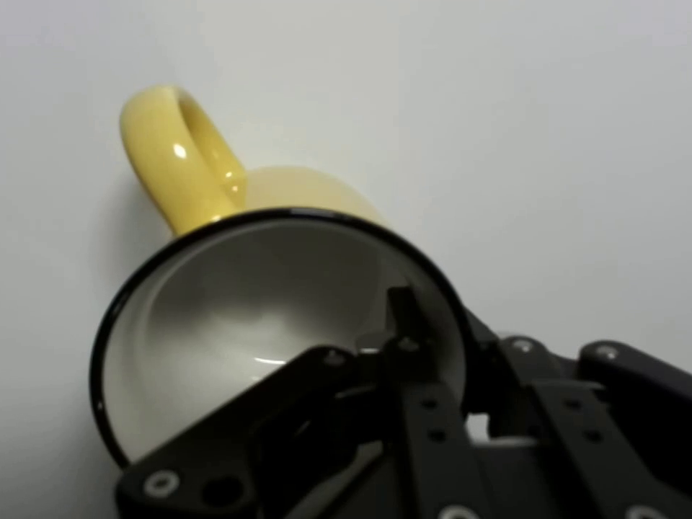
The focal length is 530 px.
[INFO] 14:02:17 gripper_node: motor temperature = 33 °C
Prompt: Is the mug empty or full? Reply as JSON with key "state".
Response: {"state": "empty"}

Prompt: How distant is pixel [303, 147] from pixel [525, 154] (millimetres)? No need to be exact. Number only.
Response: 91

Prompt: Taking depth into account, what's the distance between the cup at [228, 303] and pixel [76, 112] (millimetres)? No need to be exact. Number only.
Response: 84

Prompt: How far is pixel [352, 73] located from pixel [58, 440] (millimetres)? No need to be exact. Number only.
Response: 193

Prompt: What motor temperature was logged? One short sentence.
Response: The logged motor temperature was 33 °C.

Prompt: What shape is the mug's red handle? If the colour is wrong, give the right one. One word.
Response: Yellow

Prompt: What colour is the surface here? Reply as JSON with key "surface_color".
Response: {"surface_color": "white"}

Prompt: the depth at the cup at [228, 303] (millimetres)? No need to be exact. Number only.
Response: 199

